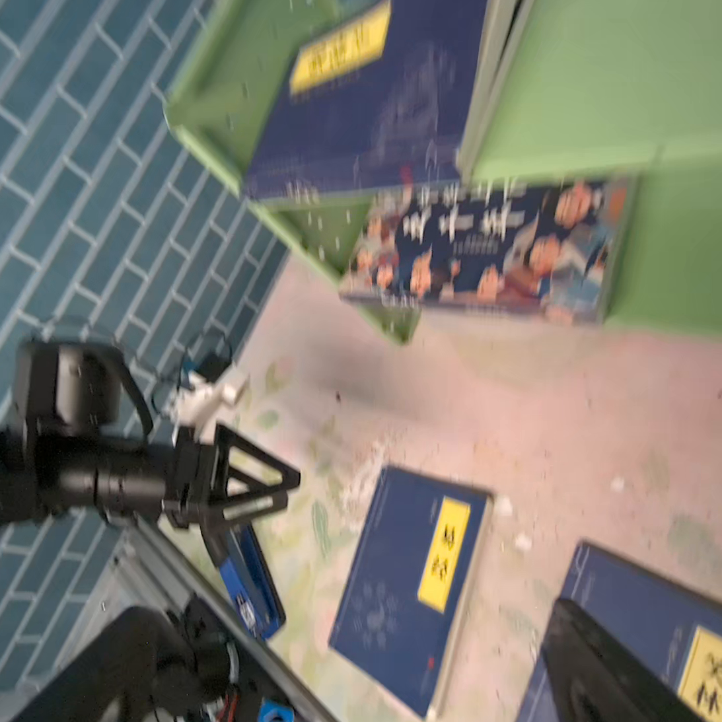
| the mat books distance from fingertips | 38.3 centimeters |
